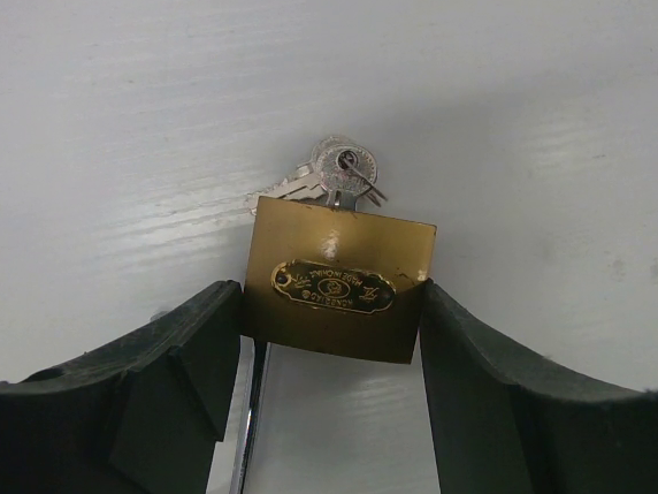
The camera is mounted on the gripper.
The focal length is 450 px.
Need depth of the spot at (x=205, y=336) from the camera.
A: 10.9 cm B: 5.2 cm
A
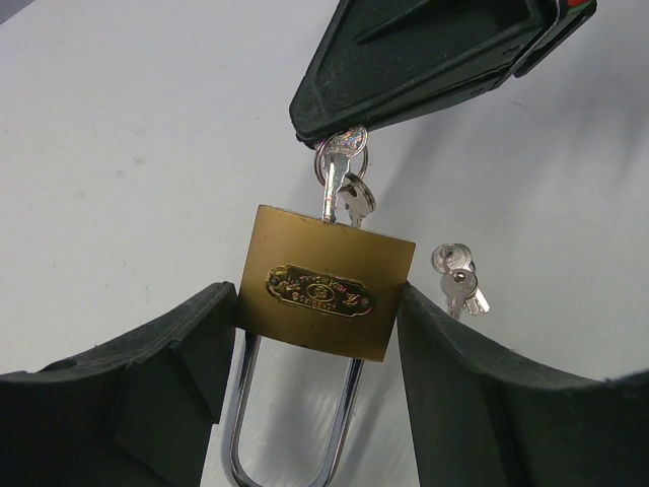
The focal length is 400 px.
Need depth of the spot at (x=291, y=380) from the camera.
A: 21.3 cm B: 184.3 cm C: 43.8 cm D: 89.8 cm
A
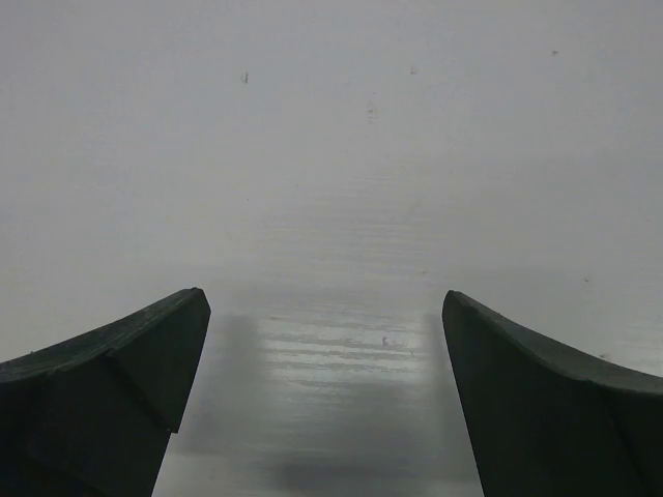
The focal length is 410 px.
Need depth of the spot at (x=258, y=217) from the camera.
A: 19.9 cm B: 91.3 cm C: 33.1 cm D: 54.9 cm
A
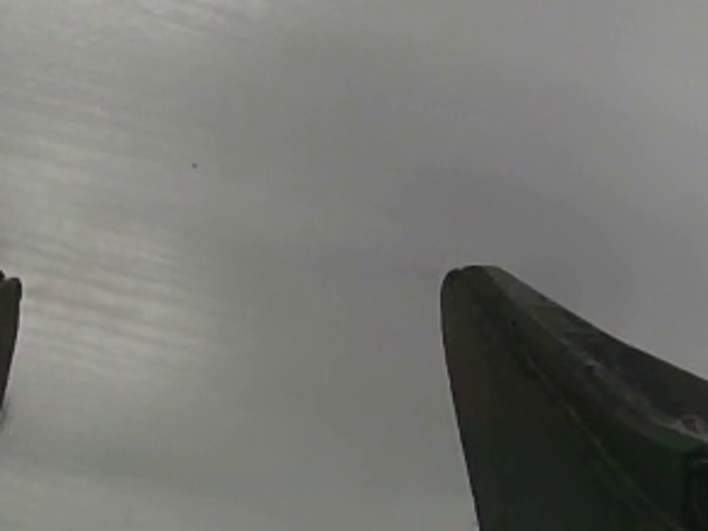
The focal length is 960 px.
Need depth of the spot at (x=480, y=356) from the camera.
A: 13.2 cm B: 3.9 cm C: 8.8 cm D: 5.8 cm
A
